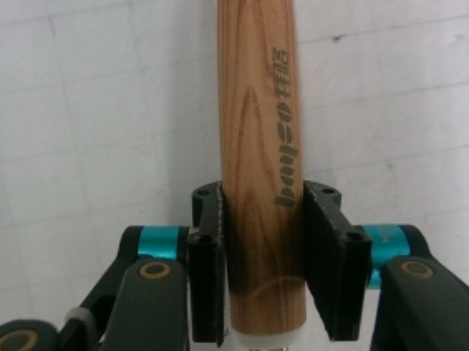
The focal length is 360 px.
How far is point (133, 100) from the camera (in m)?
0.111
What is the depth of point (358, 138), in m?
0.111
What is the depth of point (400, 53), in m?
0.109
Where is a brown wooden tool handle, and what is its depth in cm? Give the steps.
Pixel: (259, 141)
Opposite edges: (223, 168), (301, 165)
Size in pixels = √((301 - 223)² + (168 - 165)²) = 78 px
Actual size ≈ 1.9 cm
Distance from the camera = focal length × actual size / size in pixels = 360 × 1.9 / 78 = 8.8 cm
